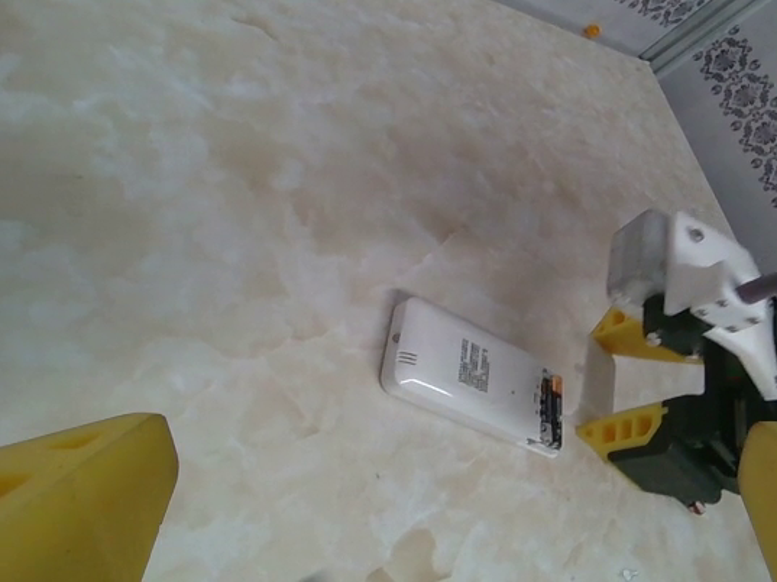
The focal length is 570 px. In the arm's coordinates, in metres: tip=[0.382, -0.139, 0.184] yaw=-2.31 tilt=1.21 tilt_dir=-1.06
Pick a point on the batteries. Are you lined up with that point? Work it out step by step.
Batteries: pixel (550, 403)
Spot straight below the gripper: (153, 554)
Gap right in the image: about 0.196 m
Gap up in the image: about 0.097 m
Image right, in the arm's axes = (cos(yaw), sin(yaw)) = (cos(-2.31), sin(-2.31)) = (-0.674, -0.739)
Image up, in the arm's axes = (-sin(yaw), cos(yaw)) = (0.739, -0.674)
Move = gap right * image right + gap up * image up = 0.196 * (-0.674, -0.739) + 0.097 * (0.739, -0.674) = (-0.060, -0.210) m
Target = tip + move = (0.382, -0.139) + (-0.060, -0.210) = (0.322, -0.349) m
Distance to move = sqrt((-0.060)^2 + (-0.210)^2) = 0.218 m
Lined up (within 0.02 m)? 0.218 >= 0.02, so no
